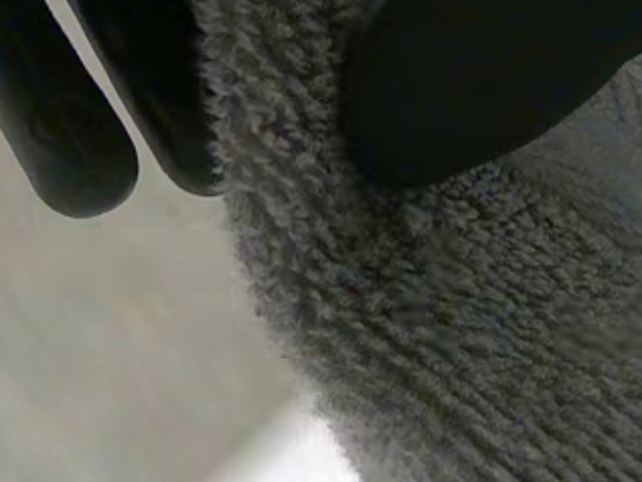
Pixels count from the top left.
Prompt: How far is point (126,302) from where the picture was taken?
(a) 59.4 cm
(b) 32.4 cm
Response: (a)

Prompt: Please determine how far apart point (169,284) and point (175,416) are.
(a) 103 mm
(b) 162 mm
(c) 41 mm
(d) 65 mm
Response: (a)

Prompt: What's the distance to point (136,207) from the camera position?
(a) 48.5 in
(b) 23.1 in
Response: (b)

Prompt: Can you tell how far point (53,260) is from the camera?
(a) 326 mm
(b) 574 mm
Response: (b)

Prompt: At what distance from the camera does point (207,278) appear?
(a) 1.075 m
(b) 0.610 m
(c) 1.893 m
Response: (b)

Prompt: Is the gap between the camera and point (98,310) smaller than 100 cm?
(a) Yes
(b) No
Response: (a)

